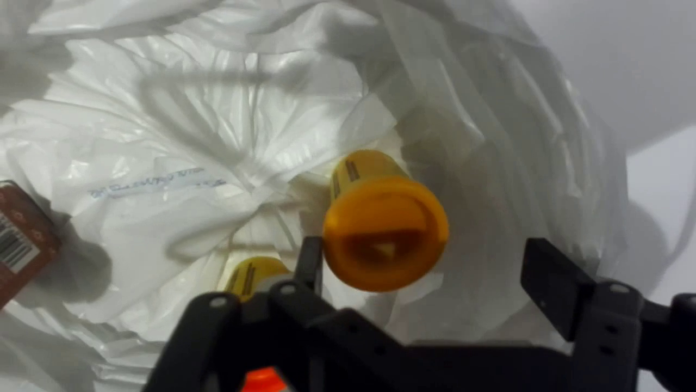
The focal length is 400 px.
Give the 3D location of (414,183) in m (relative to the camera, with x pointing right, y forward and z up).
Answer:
(0.024, 0.148, 0.006)

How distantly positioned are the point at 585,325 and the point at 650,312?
3.5 cm

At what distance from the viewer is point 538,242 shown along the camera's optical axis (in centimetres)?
15.2

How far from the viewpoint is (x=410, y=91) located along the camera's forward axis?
6.83 inches

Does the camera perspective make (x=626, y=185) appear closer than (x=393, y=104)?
No

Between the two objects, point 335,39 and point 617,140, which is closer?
point 335,39

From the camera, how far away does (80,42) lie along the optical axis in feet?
0.504

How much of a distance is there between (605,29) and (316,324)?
0.186m

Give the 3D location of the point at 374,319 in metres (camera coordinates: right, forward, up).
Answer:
(0.015, 0.235, -0.071)

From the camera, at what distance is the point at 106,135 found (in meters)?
0.176

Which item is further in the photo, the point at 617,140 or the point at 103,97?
the point at 617,140

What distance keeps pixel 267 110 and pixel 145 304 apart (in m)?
0.130

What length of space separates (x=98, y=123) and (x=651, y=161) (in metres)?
0.276

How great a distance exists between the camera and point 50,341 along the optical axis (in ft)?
0.688

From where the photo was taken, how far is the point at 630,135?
8.15 inches

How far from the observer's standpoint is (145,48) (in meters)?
0.159

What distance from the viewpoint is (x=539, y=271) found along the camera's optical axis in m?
0.150
